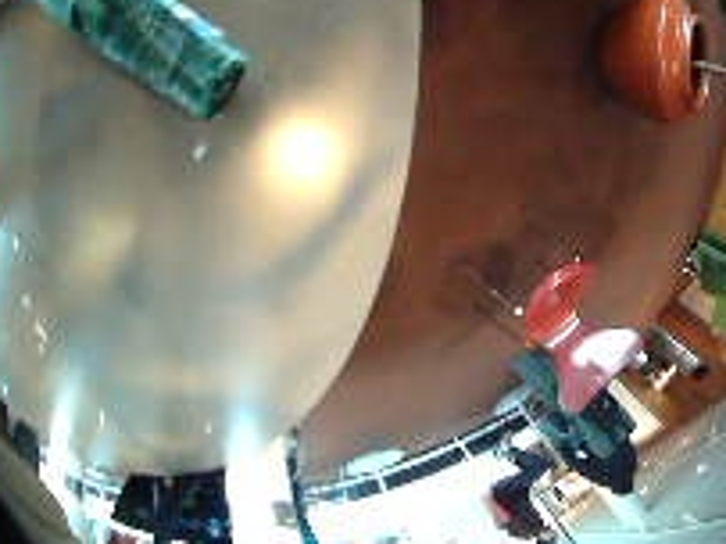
point x=448, y=51 depth estimate: 686 mm
point x=595, y=180 depth estimate: 1139 mm
point x=430, y=456 depth estimate: 2785 mm
point x=327, y=442 depth estimate: 2005 mm
point x=556, y=388 depth estimate: 1683 mm
point x=595, y=141 depth estimate: 986 mm
